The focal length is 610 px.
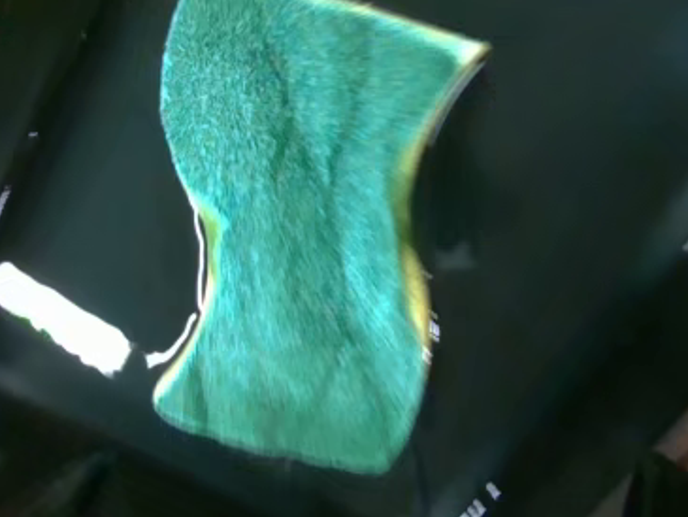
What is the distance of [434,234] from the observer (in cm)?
17.5

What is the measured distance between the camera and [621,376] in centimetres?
17.4

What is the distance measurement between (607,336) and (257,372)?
10.5 cm

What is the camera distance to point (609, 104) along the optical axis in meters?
0.162

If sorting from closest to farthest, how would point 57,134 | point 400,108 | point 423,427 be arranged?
1. point 400,108
2. point 57,134
3. point 423,427

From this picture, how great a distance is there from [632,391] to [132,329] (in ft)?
0.483

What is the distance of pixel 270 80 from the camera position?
134 millimetres

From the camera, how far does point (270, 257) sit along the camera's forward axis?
0.147m

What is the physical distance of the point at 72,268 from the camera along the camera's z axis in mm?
182

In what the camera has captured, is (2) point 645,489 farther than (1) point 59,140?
No

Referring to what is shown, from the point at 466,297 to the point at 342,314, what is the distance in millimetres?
47

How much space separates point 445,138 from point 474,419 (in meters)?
0.089

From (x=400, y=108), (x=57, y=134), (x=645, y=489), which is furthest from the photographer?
(x=57, y=134)

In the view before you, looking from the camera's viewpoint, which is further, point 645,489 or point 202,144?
point 202,144

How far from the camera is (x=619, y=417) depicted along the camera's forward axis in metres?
0.168

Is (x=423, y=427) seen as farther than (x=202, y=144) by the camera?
Yes

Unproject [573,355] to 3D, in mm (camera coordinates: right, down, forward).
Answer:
(71, 30, 184)

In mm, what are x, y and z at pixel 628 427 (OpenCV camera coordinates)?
(79, 47, 164)

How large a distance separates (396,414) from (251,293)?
49mm

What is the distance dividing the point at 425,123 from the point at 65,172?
10.3cm

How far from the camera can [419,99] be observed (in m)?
0.133

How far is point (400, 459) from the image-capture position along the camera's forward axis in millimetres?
197

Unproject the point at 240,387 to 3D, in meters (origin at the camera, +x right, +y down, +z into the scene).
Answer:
(-0.026, 0.033, 0.158)
